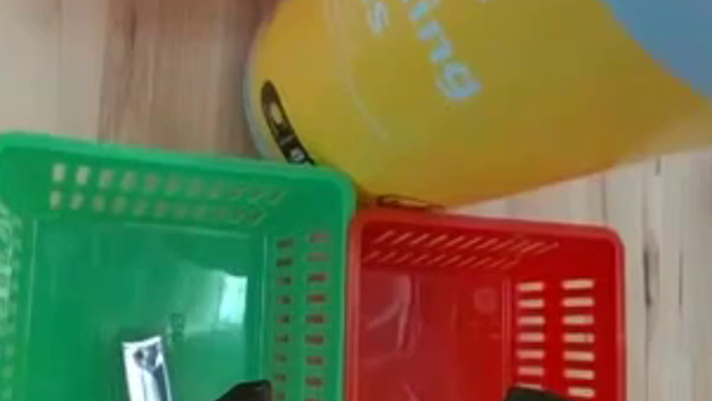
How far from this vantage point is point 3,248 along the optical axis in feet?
0.74

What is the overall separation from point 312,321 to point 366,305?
0.174ft

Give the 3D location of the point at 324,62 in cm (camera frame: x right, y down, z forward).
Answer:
(-1.0, -3.9, 22.5)

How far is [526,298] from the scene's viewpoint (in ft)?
1.07

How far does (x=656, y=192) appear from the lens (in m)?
0.38

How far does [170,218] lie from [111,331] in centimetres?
4.6

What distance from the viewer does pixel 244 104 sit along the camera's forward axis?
29.8 cm

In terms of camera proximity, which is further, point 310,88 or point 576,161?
point 310,88

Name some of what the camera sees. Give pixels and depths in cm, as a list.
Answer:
- green basket [31,300]: 25.7 cm

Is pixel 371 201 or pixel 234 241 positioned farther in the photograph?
pixel 234 241

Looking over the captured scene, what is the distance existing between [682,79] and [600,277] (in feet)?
0.55

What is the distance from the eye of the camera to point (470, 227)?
0.882 ft

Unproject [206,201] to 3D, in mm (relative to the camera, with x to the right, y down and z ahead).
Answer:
(-51, 1, 260)

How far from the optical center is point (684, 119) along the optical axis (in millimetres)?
156

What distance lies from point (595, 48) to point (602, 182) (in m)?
0.23

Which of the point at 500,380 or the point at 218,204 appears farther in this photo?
the point at 500,380

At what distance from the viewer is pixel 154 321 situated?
27.3 cm

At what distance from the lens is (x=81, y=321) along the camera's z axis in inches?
10.34
